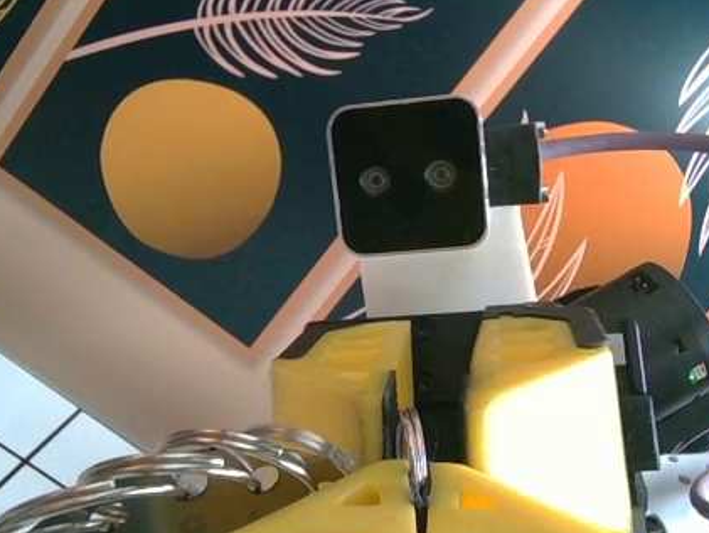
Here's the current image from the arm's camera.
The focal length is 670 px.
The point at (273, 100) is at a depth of 65cm.
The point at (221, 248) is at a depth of 69cm.
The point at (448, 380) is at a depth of 18cm.
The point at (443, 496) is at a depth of 8cm.
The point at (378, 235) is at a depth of 19cm.
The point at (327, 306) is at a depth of 69cm.
